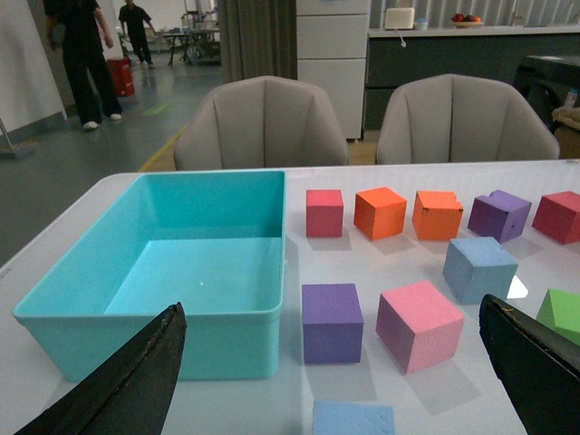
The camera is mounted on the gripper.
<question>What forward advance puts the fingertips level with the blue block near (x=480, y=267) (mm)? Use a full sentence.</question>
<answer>The approach-axis offset between the TCP and the blue block near (x=480, y=267) is 259 millimeters.</answer>
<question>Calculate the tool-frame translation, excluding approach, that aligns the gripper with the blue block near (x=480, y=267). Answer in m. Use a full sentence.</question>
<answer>The in-plane displacement from the gripper axis to the blue block near (x=480, y=267) amounts to 0.214 meters right and 0.186 meters down.</answer>
